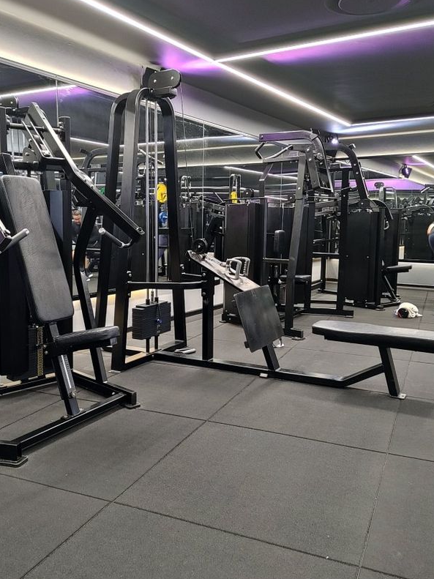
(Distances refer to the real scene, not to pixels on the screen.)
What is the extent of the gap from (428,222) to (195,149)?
5363 mm

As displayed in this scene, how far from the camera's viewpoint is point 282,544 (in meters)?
1.90

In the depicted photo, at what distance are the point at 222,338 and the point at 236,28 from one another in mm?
2997

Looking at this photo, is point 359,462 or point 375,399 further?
point 375,399

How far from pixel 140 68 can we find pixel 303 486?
15.7ft

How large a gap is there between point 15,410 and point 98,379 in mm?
556

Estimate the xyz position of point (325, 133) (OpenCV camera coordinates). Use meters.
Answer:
(1.81, -2.60, 8.71)

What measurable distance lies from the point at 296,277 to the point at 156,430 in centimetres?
316

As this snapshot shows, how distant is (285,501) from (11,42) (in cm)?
393

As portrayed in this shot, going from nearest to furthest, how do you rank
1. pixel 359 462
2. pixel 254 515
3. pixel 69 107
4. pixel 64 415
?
pixel 254 515
pixel 359 462
pixel 64 415
pixel 69 107

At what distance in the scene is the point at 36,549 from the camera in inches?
72.1

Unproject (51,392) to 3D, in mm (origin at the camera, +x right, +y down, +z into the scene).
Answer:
(-1165, 727, 3583)

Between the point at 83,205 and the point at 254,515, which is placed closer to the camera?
the point at 254,515

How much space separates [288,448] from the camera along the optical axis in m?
2.73

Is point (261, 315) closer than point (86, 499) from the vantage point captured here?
No

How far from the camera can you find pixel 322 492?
2.28m

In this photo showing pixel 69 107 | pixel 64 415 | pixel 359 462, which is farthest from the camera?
pixel 69 107

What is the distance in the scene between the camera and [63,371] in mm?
2873

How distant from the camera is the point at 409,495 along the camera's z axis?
2282 mm

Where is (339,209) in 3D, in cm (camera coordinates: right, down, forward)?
(181, -118, 773)

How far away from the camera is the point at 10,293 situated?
334 centimetres

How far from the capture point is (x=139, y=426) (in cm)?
299

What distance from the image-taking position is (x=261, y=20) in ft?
14.9
